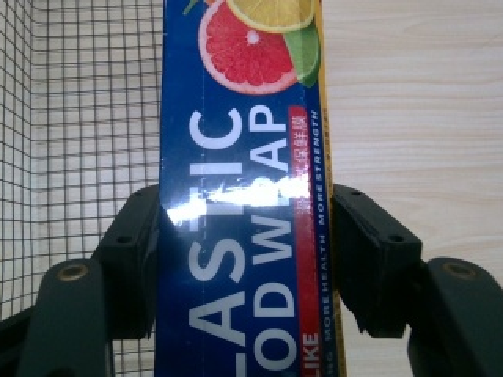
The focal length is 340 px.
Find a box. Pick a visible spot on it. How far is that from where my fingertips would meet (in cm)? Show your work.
Where the fingertips would meet: pixel (241, 211), depth ≈ 11.4 cm
Box: pixel (247, 318), depth ≈ 8.3 cm
Ahead = object depth − fingertip depth = 8.3 − 11.4 = -3.1 cm
Right of the fingertips ≈ -0.1 cm
Down from the fingertips ≈ 2.4 cm
Total distance = √(ahead² + right² + down²) = √((-3.1)² + (-0.1)² + 2.4²) = 3.9 cm
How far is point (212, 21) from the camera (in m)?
0.101
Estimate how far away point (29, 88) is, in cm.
28.3
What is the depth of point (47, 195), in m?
0.269
